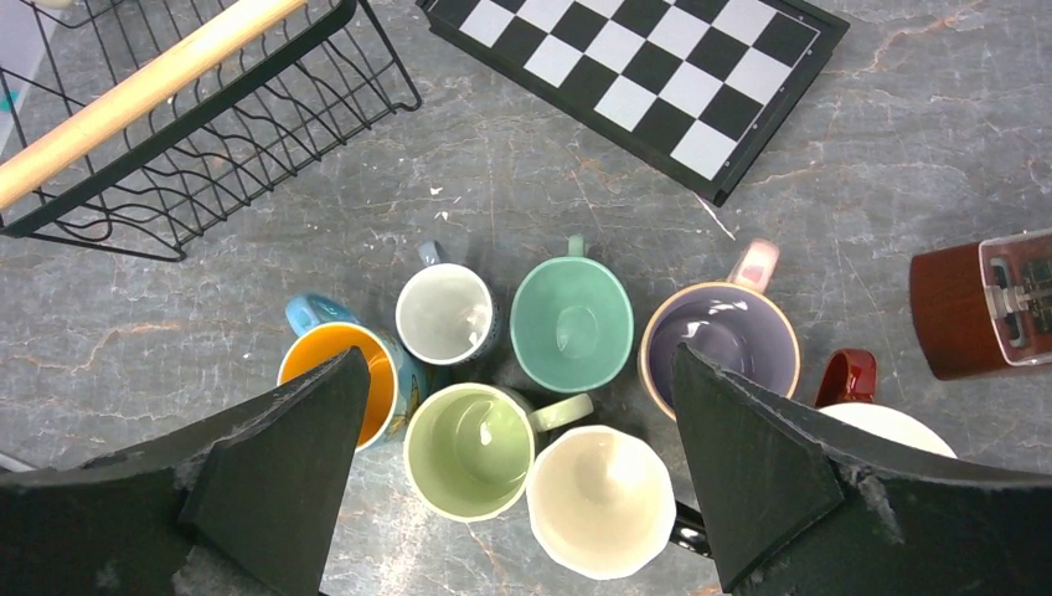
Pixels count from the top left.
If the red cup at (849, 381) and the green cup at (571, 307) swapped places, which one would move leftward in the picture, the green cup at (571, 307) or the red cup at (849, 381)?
the red cup
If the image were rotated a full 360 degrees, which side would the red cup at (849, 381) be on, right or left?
right
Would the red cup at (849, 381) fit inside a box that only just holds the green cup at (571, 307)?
yes
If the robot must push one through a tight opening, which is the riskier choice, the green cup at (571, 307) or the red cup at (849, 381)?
the green cup
